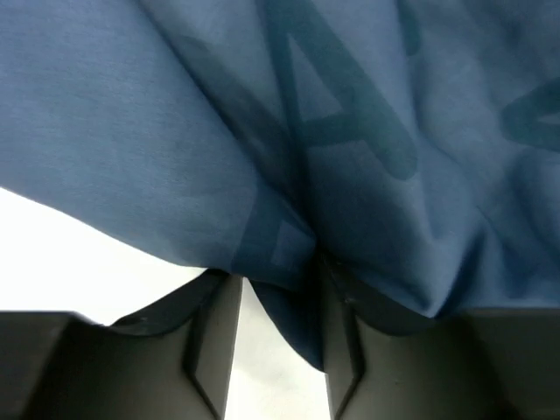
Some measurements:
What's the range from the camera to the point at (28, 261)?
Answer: ~16.6 cm
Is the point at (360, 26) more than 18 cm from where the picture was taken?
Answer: no
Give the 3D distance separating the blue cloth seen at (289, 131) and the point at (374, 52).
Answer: ~3.7 cm
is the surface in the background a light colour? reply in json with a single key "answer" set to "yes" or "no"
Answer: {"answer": "yes"}
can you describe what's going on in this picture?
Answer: a dark gripper at the bottom of the view is pinching a piece of blue fabric. the fabric is bunched into folds, has darker letter-like markings on it, and fills most of the upper part of the view. the background behind it is plain and whitish.
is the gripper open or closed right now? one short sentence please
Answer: it looks mostly closed, with fabric pinched between its fingers.
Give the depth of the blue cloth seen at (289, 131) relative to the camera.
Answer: ~12.2 cm
